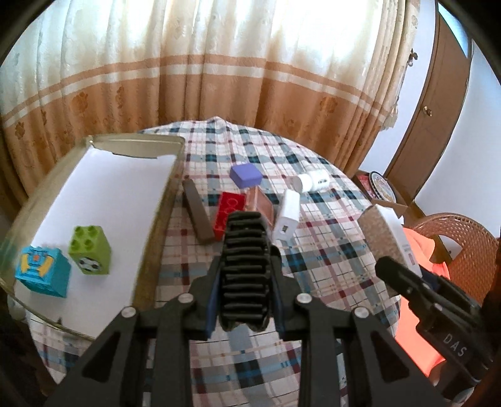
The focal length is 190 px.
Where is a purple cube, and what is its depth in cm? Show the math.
Position in the image: (246, 175)
Edges: (230, 177), (262, 174)
Size in pixels = sqrt((262 - 230)^2 + (177 - 174)^2) = 32 px
Actual size ≈ 4.9 cm
Distance = focal length * actual size / size in pixels = 190 * 4.9 / 32 = 29.1 cm
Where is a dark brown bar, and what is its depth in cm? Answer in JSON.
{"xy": [197, 215], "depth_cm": 20.6}
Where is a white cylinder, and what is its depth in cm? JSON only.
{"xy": [316, 181], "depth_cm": 28.5}
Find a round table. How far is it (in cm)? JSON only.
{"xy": [329, 265], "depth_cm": 21.0}
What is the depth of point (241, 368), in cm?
12.2
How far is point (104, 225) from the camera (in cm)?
18.1
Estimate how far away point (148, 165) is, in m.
0.27
